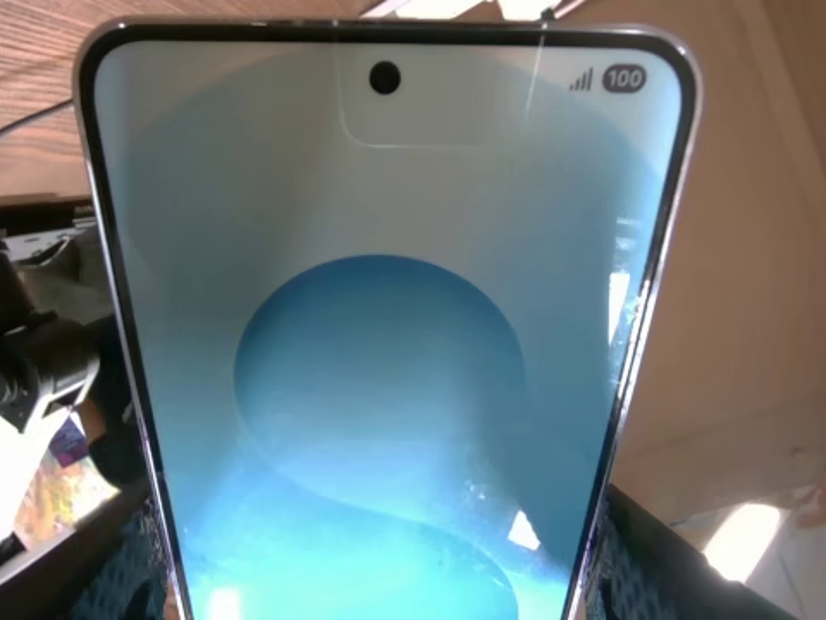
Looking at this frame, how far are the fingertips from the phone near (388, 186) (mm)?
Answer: My estimate: 56 mm.
